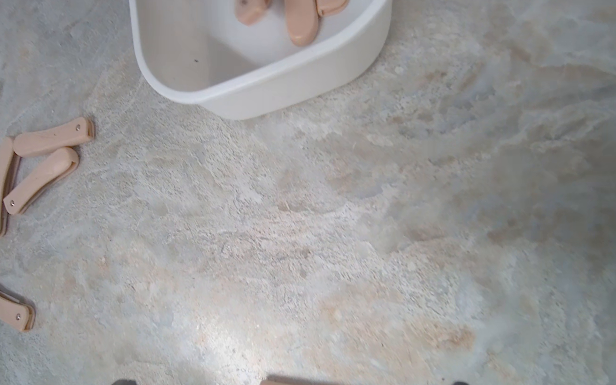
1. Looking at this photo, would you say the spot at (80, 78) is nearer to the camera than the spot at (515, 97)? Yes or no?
No
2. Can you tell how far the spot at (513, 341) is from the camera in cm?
It's roughly 18.1 centimeters from the lens.
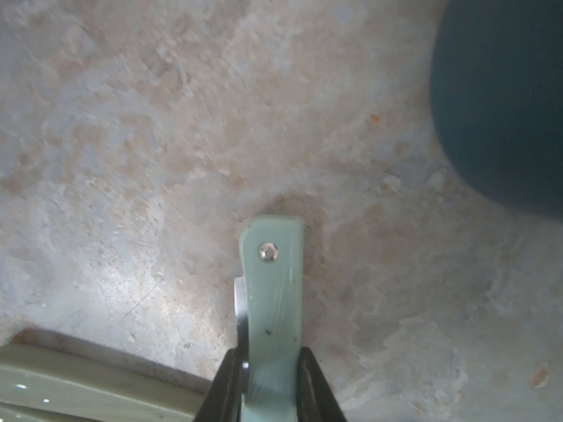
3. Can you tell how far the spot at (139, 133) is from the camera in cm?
It's roughly 8.2 centimeters from the lens.
